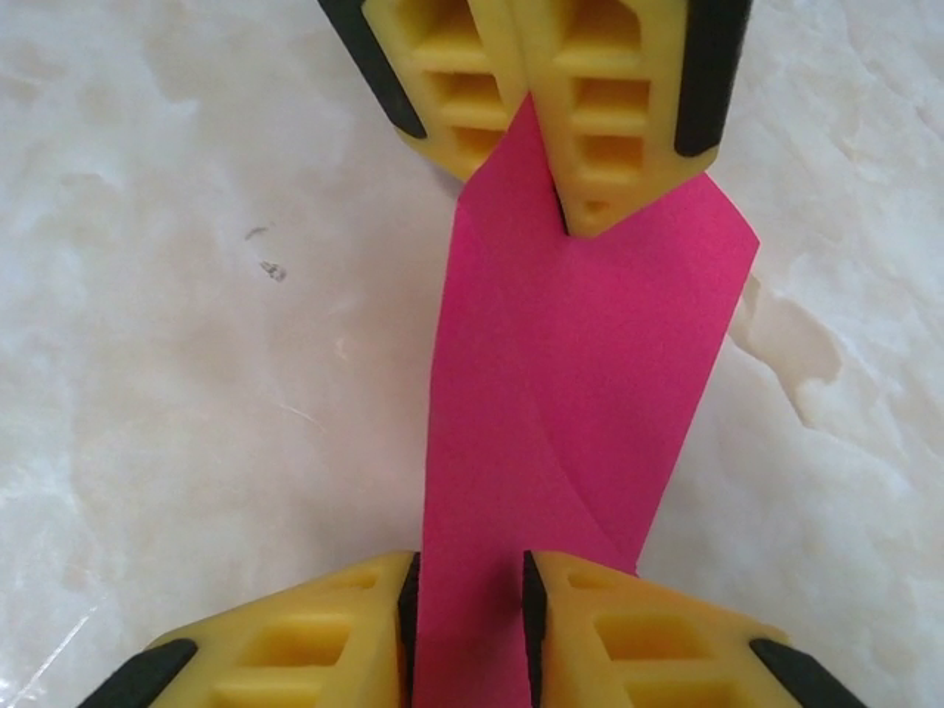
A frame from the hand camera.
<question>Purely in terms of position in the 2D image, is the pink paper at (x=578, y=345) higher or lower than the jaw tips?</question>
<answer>higher</answer>
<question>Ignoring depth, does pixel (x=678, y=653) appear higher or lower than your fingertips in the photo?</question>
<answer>lower</answer>
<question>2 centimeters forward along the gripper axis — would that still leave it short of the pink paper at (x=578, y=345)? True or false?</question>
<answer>true</answer>
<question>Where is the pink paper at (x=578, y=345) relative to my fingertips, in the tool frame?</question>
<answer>right: 2.2 centimeters; up: 2.1 centimeters; forward: 4.4 centimeters</answer>
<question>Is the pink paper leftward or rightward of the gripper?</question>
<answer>right</answer>
